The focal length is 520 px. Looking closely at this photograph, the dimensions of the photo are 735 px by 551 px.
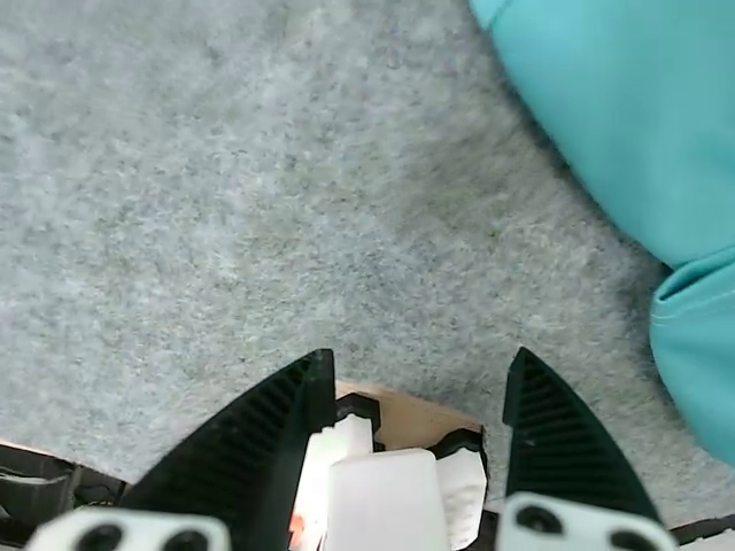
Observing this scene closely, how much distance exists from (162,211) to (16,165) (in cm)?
4.1

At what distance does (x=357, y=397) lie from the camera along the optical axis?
0.212 meters

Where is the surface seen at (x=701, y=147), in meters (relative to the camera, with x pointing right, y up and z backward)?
(0.092, 0.033, -0.140)

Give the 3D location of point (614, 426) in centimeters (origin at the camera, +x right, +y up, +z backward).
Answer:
(11.3, -6.7, -22.8)

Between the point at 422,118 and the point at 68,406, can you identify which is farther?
the point at 68,406

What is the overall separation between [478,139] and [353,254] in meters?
0.052

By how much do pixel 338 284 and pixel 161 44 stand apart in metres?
0.087

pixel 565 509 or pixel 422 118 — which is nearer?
pixel 565 509

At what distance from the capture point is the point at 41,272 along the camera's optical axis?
0.555 feet

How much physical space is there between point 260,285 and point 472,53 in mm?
95

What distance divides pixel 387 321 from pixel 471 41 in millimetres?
95

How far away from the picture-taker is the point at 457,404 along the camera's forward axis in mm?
215

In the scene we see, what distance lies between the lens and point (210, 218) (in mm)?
159

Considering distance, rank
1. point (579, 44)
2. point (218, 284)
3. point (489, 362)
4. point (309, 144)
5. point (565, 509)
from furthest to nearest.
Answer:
1. point (489, 362)
2. point (218, 284)
3. point (309, 144)
4. point (579, 44)
5. point (565, 509)

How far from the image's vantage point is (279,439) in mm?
97

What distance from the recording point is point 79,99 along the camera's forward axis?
0.138 m

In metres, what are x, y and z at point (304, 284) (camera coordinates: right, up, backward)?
(-0.017, -0.004, -0.175)

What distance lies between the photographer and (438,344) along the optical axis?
195 millimetres

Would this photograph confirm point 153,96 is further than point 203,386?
No

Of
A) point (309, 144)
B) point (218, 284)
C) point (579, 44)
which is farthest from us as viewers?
point (218, 284)

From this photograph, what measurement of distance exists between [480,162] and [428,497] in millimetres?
116

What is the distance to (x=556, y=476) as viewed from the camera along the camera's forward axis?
8.5cm

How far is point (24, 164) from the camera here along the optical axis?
148 mm
